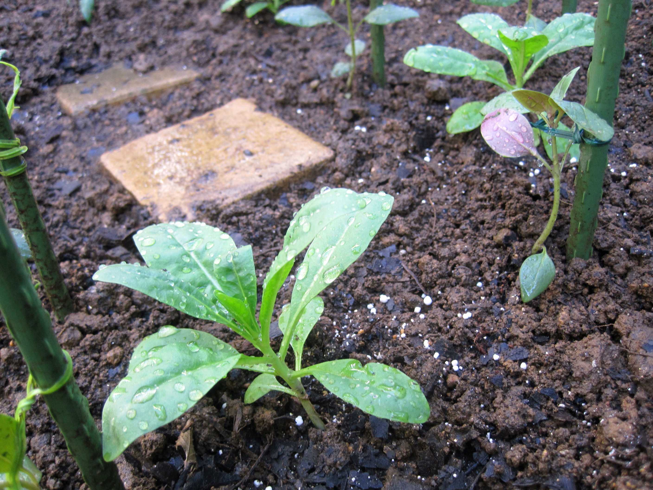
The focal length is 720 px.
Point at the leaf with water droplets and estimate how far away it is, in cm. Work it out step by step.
Position in the image: (309, 230)
Opposite edges: (258, 320), (354, 192)
Size in pixels = sqrt((354 - 258)^2 + (320 - 192)^2) = 160 px
Real size: about 7.7 cm
Distance = focal length * real size / size in pixels = 720 * 7.7 / 160 = 34.6 cm
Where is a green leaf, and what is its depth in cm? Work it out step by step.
Position in the image: (336, 243)
Opposite edges: (284, 339), (371, 194)
Size in pixels = sqrt((371 - 284)^2 + (339 - 194)^2) = 169 px
Real size: about 8.3 cm
Distance = focal length * real size / size in pixels = 720 * 8.3 / 169 = 35.4 cm
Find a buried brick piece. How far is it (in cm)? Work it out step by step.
Position in the image: (213, 159)
Opposite edges: (113, 175), (327, 147)
Size in pixels = sqrt((327 - 113)^2 + (175 - 147)^2) = 216 px
Real size: about 16.4 cm
Distance = focal length * real size / size in pixels = 720 * 16.4 / 216 = 54.7 cm
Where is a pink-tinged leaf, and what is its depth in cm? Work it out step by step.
Position in the image: (508, 133)
Opposite edges: (485, 116), (536, 153)
Size in pixels = sqrt((536 - 485)^2 + (153 - 116)^2) = 63 px
Real size: about 3.5 cm
Distance = focal length * real size / size in pixels = 720 * 3.5 / 63 = 40.0 cm
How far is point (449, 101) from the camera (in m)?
0.559
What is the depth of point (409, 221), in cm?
47.2
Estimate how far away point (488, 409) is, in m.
0.361
